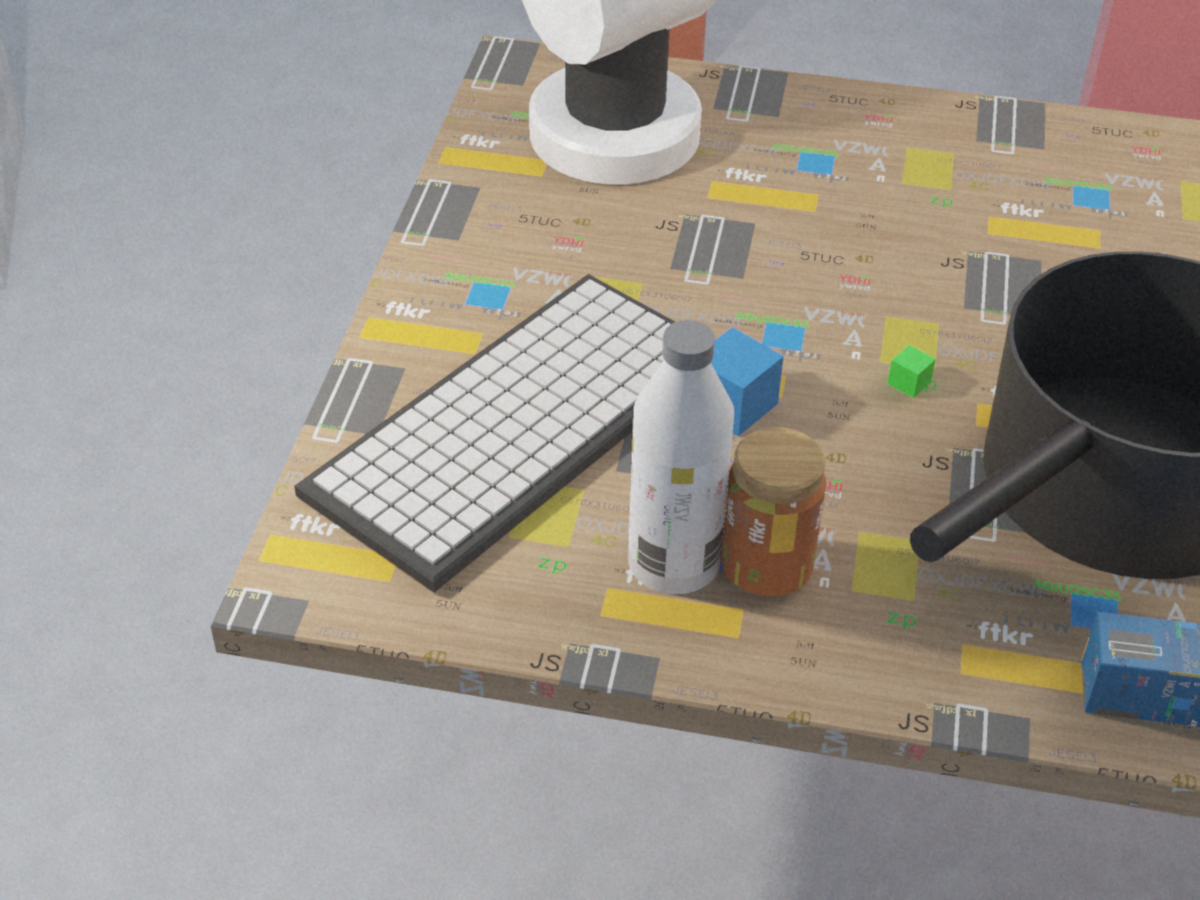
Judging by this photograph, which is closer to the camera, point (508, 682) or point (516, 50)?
point (508, 682)

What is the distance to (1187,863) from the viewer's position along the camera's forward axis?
1718 millimetres

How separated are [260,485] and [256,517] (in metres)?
0.05

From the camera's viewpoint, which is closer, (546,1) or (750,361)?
(750,361)

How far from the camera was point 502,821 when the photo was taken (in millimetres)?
1740

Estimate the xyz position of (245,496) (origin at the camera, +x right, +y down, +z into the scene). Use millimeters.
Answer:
(-417, 55, 2054)

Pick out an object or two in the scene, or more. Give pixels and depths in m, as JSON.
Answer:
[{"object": "jar", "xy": [773, 511], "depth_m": 1.060}]

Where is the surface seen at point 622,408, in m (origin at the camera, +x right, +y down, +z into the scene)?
(0.016, -0.029, 1.220)

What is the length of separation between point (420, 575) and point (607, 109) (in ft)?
1.57

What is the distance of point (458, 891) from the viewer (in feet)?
5.52

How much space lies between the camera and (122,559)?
1.98 metres

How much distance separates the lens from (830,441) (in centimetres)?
122.2

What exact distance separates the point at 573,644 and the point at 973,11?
6.760 feet

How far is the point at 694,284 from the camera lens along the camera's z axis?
134.4 centimetres

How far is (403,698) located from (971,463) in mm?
829

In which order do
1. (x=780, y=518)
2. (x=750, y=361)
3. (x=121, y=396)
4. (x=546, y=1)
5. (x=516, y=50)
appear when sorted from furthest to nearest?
(x=121, y=396)
(x=516, y=50)
(x=546, y=1)
(x=750, y=361)
(x=780, y=518)

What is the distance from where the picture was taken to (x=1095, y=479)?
3.576 ft

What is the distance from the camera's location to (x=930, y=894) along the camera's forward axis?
5.541 feet
